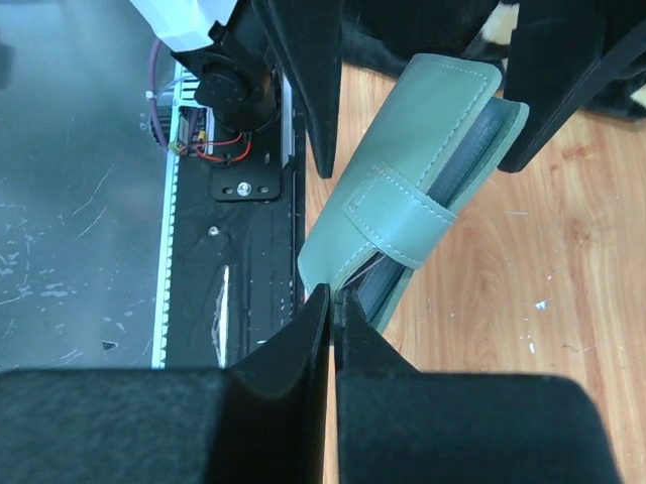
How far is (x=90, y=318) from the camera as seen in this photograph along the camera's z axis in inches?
16.58

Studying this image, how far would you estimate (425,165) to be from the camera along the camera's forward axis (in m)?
0.129

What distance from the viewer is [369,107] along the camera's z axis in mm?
461

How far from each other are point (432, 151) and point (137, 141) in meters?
0.413

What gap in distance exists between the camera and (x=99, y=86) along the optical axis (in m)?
0.486

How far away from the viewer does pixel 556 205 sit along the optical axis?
419 mm

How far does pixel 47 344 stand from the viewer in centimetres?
41.8

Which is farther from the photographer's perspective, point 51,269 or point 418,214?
point 51,269

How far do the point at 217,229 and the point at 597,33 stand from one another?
0.358 metres

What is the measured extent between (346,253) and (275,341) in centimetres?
5.0

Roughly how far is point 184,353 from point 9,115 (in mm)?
324

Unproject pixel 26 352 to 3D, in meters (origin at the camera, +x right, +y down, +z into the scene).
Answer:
(-0.272, 0.102, 0.417)

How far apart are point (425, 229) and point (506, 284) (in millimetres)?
313

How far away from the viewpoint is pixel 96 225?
0.445 m

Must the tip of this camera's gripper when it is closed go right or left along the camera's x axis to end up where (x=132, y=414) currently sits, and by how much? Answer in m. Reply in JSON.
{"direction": "left", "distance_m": 0.019}

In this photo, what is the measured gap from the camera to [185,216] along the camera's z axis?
17.32 inches

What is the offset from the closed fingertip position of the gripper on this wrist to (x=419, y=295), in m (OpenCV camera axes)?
(0.087, 0.032, 0.258)

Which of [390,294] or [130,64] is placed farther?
[130,64]

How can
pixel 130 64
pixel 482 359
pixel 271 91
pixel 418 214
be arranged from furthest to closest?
1. pixel 130 64
2. pixel 271 91
3. pixel 482 359
4. pixel 418 214

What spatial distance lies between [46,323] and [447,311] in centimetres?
37.6

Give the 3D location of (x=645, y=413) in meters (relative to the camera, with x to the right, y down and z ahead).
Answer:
(0.288, 0.154, 0.365)

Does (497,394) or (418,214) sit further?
(418,214)

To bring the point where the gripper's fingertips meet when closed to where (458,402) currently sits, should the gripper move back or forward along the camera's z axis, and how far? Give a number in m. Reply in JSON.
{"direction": "back", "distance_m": 0.118}

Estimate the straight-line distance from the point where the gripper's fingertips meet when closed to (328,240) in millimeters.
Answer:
20

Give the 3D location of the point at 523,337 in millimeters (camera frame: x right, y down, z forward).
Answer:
(186, 89, 390)

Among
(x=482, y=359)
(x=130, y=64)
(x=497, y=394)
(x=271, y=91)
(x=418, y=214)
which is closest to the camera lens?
(x=497, y=394)

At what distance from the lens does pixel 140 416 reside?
1.28 inches
